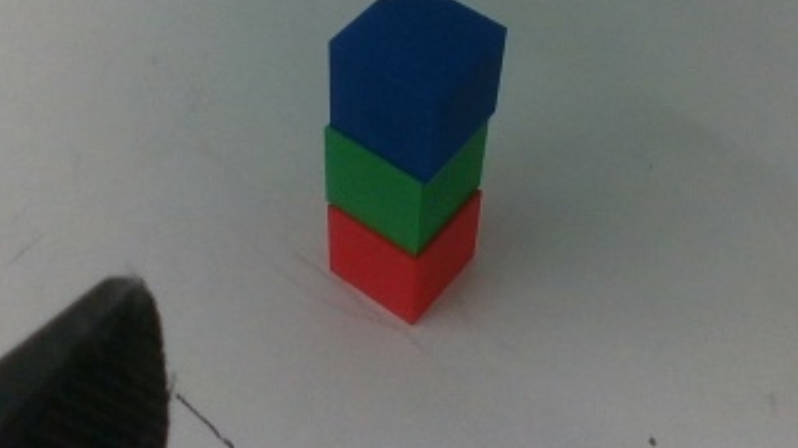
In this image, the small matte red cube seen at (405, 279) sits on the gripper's left.
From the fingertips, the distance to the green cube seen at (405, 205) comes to 34.2 centimetres.
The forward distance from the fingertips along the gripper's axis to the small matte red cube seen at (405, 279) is 32.7 centimetres.
